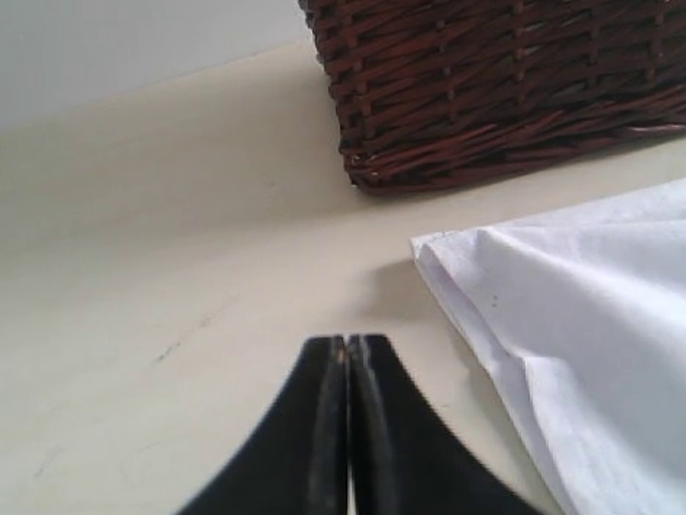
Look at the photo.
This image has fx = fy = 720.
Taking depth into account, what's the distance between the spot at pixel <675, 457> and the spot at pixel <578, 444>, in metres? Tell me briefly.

0.034 meters

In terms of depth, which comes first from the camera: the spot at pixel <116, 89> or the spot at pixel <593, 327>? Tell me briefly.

The spot at pixel <593, 327>, I think.

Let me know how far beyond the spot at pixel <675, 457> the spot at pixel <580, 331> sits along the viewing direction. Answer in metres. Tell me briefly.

The spot at pixel <580, 331> sits 0.054 meters further back.

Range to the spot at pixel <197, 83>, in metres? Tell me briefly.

Depth: 0.638 meters.

